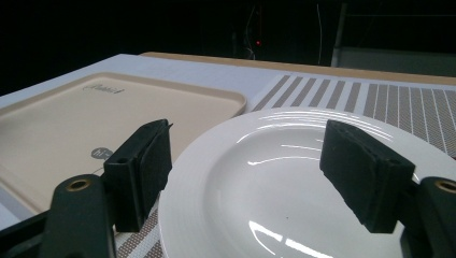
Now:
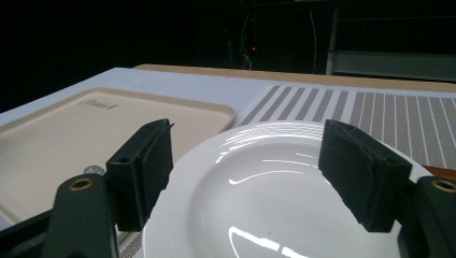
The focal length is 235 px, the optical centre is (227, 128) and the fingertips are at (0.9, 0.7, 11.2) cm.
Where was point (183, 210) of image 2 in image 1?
[198, 191]
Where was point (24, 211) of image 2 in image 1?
[32, 190]
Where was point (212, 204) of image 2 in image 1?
[227, 187]
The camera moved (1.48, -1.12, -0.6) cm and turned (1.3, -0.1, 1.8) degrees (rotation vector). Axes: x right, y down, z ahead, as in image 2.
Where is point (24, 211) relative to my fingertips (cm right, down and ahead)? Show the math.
Match in image 1: (32, 190)
Lens distortion: small
Without the rotation = (32, 190) rotated by (-1.3, 0.1, -1.8) degrees = (34, 202)
Parallax in x = 34 − 24 = 10 px
Pixels from centre = 34 − 227 = -193 px
Depth = (focal length × move right − pixels from centre × move ahead) ÷ parallax = (235 × 1.48 − (-193) × (-0.6)) ÷ 10 = (347.8 − 115.8) ÷ 10 = 232 ÷ 10 = 23.2 cm
Right of the camera ≈ -20.3 cm
Down from the camera ≈ 8.2 cm
Offset = (right, down, depth) − fingertips = (-20.3, 8.2, 23.2) − (0.9, 0.7, 11.2) = (-21.2, 7.5, 12.0) cm
If I closed now, would that point be between the fingertips? no
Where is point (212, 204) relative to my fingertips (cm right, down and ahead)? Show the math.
Match in image 1: (227, 187)
Lens distortion: small
Without the rotation = (227, 187) rotated by (-1.3, 0.1, -1.8) degrees = (229, 193)
Parallax in x = 229 − 212 = 17 px
Pixels from centre = 229 − 227 = 2 px
Depth = (focal length × move right − pixels from centre × move ahead) ÷ parallax = (235 × 1.48 − 2 × (-0.6)) ÷ 17 = (347.8 − (-1.2)) ÷ 17 = 349 ÷ 17 = 20.5 cm
Right of the camera = (x − centre x) × depth ÷ focal length = (212 − 227) × 20.5 ÷ 235 = -1.3 cm
Down from the camera = (y − centre y) × depth ÷ focal length = (204 − 128) × 20.5 ÷ 235 = 6.6 cm
Offset = (right, down, depth) − fingertips = (-1.3, 6.6, 20.5) − (0.9, 0.7, 11.2) = (-2.2, 5.9, 9.3) cm
If I closed now, would that point be between the fingertips? no
